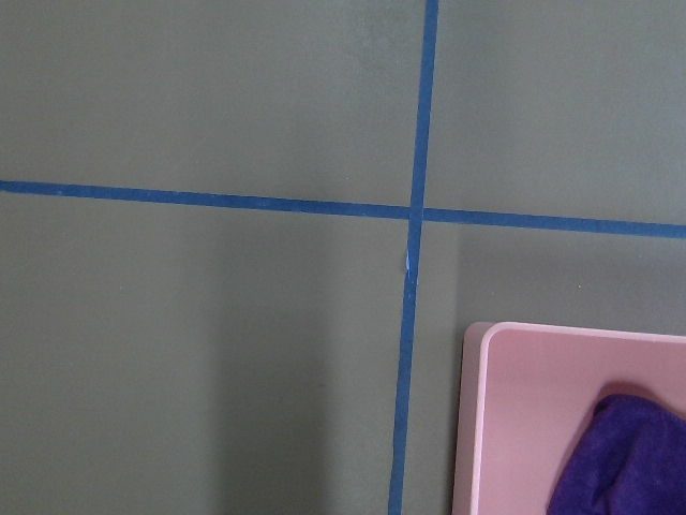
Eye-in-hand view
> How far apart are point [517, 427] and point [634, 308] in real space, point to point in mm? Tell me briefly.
Roughly 126 millimeters in a straight line.
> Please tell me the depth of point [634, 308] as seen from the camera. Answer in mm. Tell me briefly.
Around 374 millimeters.
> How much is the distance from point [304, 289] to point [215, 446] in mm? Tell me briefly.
My estimate is 141 millimeters.
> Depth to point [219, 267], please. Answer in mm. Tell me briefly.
Its depth is about 393 millimeters.
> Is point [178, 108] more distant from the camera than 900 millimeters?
no
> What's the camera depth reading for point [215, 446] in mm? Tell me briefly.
Around 387 millimeters.
